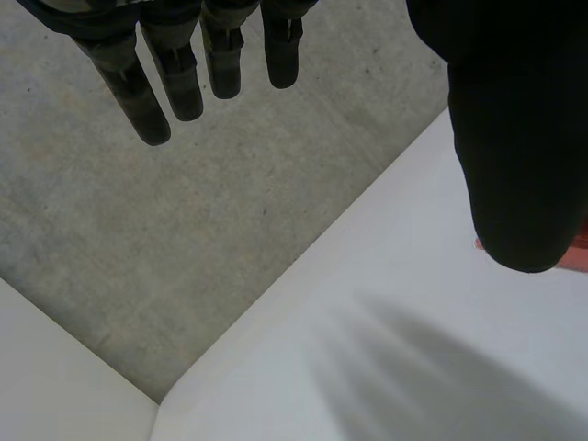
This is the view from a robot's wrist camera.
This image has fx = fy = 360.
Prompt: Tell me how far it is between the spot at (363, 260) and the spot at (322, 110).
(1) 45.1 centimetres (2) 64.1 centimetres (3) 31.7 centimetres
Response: (3)

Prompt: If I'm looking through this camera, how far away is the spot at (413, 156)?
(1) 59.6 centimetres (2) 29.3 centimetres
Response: (1)

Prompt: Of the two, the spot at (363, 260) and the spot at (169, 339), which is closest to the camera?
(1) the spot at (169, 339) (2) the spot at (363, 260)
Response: (2)

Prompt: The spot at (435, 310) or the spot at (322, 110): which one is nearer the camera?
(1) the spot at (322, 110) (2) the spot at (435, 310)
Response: (2)

